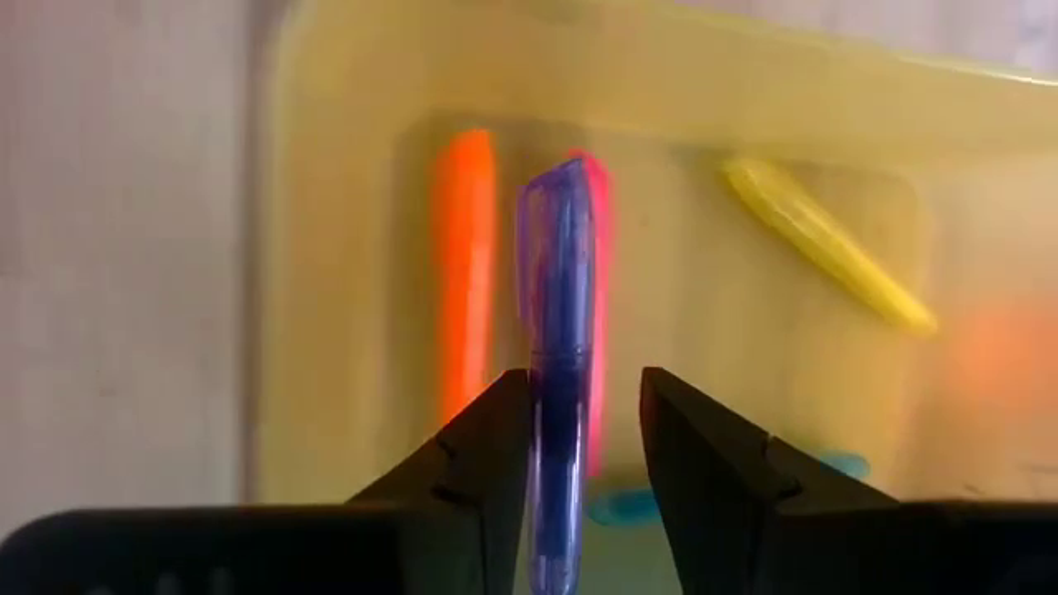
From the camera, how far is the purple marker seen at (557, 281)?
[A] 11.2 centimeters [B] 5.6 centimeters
A
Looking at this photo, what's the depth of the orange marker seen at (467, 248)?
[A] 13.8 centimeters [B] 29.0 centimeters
A
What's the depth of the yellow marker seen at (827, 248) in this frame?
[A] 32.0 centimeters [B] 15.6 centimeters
B
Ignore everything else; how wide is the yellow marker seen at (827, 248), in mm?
14 millimeters
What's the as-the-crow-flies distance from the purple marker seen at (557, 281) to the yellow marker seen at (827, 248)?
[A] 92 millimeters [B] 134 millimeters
A
